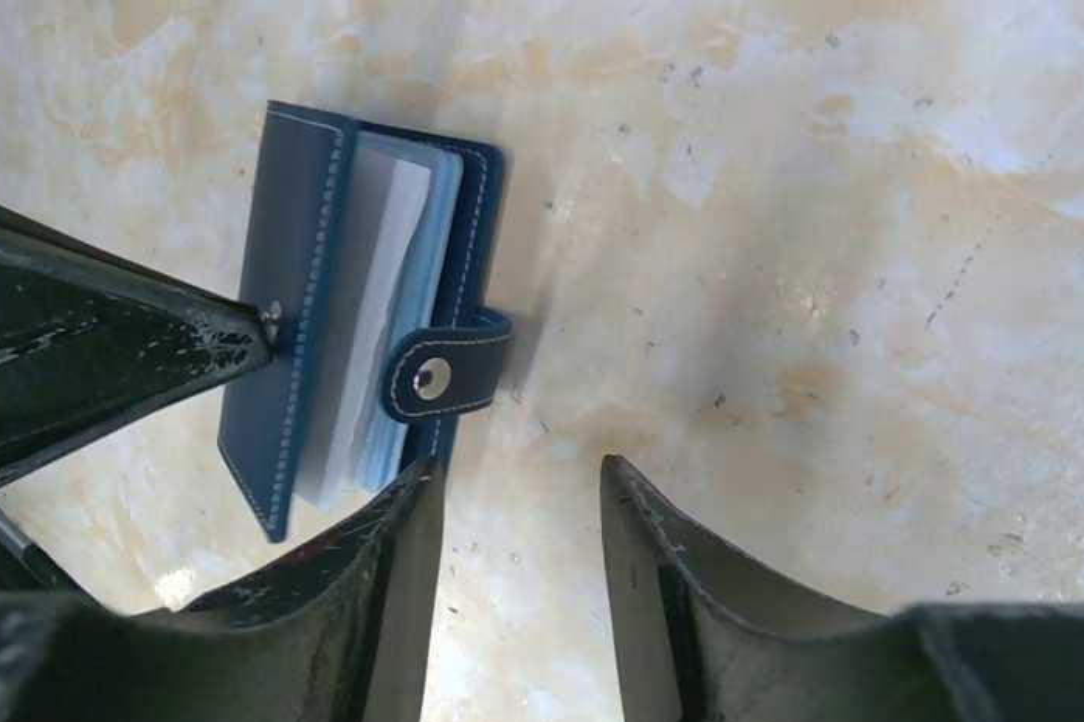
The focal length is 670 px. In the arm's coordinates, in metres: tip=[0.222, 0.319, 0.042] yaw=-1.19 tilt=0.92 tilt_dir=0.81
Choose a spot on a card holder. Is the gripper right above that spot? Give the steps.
Card holder: pixel (422, 371)
Where the gripper would land: (576, 450)
Gap right in the picture ≈ -0.018 m
Gap up in the picture ≈ 0.022 m
Picture right, in the arm's axes = (cos(yaw), sin(yaw)) = (cos(-1.19), sin(-1.19)) = (0.372, -0.928)
Picture up, in the arm's axes = (-sin(yaw), cos(yaw)) = (0.928, 0.372)
Move = gap right × picture right + gap up × picture up = -0.018 × (0.372, -0.928) + 0.022 × (0.928, 0.372) = (0.014, 0.025) m
New position = tip + move = (0.222, 0.319) + (0.014, 0.025) = (0.236, 0.344) m
Length of the move = √(0.014² + 0.025²) = 0.029 m
Lined up (within 0.02 m)? 0.029 ≥ 0.02, so no
